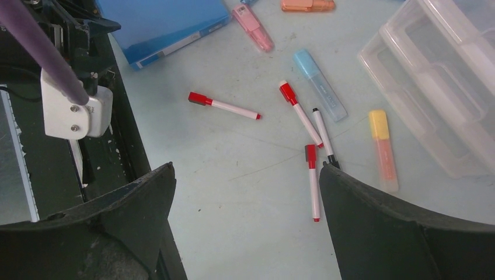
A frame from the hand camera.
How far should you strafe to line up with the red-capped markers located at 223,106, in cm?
left by 3.5

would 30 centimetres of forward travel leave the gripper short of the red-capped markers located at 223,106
no

